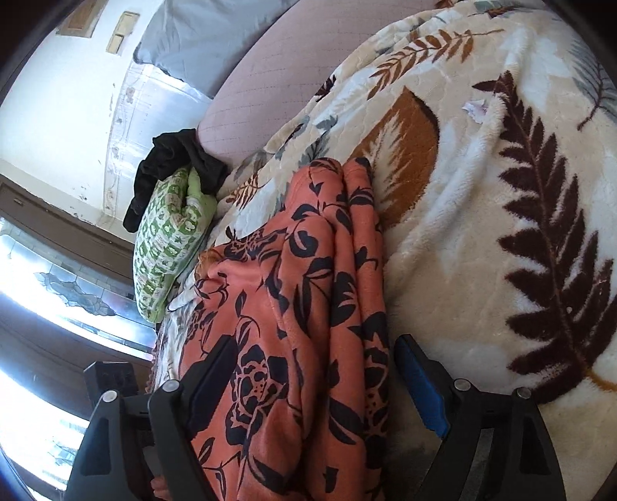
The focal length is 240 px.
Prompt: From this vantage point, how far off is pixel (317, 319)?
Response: I'd estimate 10.6 centimetres.

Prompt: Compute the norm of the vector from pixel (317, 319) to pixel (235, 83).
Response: About 50.1 centimetres, straight-line.

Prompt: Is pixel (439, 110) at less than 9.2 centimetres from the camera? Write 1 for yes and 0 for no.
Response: 0

